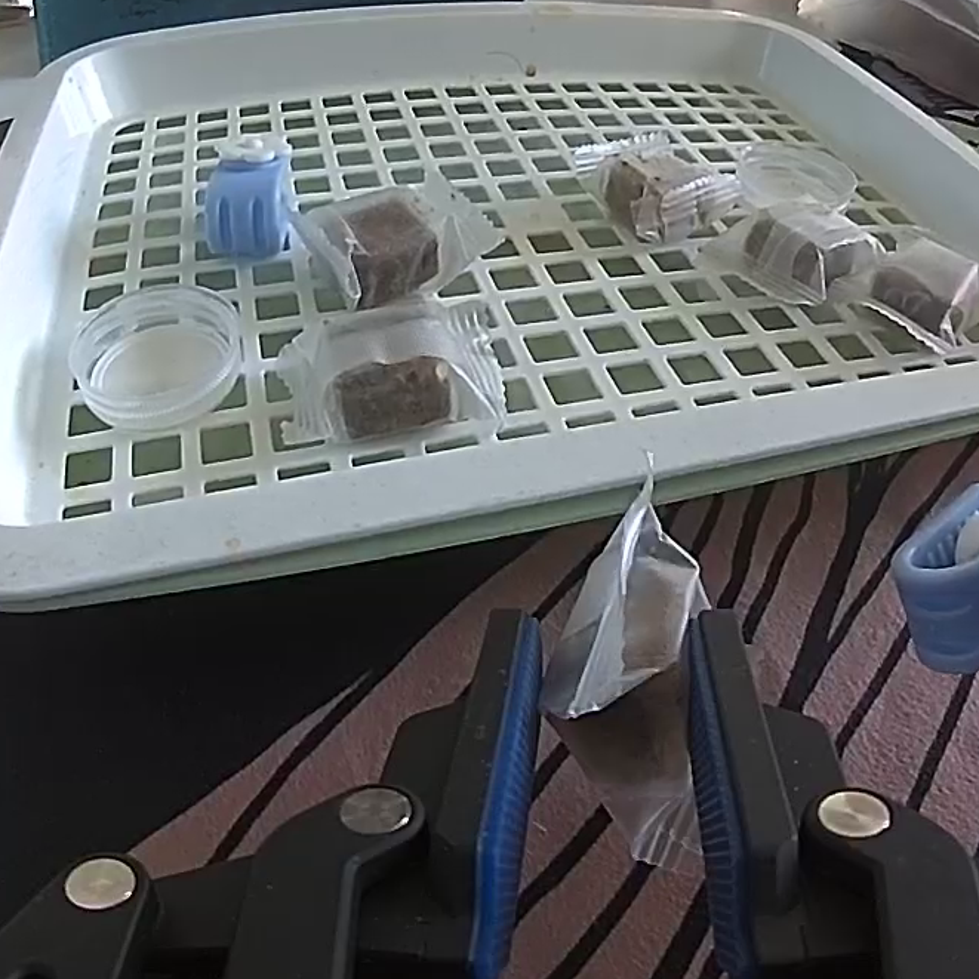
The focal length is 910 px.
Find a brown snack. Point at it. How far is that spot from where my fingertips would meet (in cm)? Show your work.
Where the fingertips would meet: at (603, 640), depth ≈ 13.1 cm
Brown snack: at (405, 394), depth ≈ 18.1 cm
Forward = object depth − fingertip depth = 18.1 − 13.1 = 5.0 cm
Right of the fingertips ≈ -4.0 cm
Down from the fingertips ≈ -3.6 cm
Straight-line distance = √(forward² + right² + down²) = √(5.0² + (-4.0)² + (-3.6)²) = 7.3 cm
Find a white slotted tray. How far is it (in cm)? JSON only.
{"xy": [636, 354], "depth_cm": 22.2}
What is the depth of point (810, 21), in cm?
47.1
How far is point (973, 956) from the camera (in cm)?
5.8
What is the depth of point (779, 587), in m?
0.188
